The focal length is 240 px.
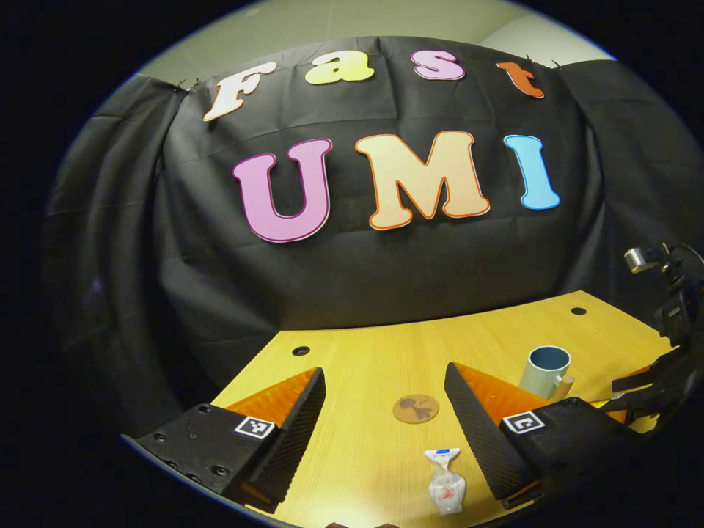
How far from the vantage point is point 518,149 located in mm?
508

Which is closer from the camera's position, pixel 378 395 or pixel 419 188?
pixel 378 395

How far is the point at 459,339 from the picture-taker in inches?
19.80

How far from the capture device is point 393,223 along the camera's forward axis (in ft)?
1.968

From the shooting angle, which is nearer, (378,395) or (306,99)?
(378,395)

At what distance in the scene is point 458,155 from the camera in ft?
1.781

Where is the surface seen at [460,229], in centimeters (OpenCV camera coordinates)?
(29.7, -10.9, 59.0)

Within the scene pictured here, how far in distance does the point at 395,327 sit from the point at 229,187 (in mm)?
682

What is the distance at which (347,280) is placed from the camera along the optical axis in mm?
648

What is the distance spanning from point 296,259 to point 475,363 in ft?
1.754

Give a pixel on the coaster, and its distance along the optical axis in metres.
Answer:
(416, 408), 0.317 metres

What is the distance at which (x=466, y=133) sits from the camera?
0.523m

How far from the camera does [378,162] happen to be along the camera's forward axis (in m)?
0.567

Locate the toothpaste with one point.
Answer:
(444,480)

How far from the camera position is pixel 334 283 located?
0.653 m

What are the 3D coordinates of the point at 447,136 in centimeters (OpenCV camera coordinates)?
(25.5, -41.4, 53.3)

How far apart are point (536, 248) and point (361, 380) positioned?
2.176 feet

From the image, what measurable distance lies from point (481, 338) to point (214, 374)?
945mm
